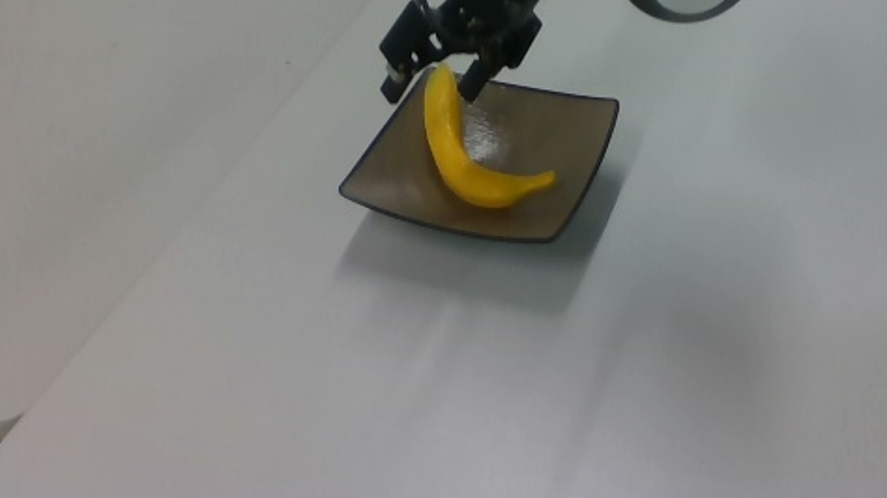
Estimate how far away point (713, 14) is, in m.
0.831
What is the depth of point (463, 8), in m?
0.936
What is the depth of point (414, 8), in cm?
93.2
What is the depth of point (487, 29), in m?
0.978
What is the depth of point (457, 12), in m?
0.942
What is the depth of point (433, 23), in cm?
93.0
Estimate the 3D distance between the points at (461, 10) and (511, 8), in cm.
4.2
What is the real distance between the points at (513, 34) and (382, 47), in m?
0.134
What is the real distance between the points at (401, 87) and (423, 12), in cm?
8.1
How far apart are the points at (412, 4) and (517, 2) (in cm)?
8.6
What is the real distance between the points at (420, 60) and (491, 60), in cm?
7.6
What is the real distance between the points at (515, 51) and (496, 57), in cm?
2.8
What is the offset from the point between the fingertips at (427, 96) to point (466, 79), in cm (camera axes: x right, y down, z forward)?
3.5, -1.5, 2.5
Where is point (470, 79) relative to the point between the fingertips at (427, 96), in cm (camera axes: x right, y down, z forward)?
3.8, -1.5, 2.1
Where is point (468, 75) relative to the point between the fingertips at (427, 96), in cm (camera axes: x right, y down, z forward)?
3.7, -1.9, 2.3
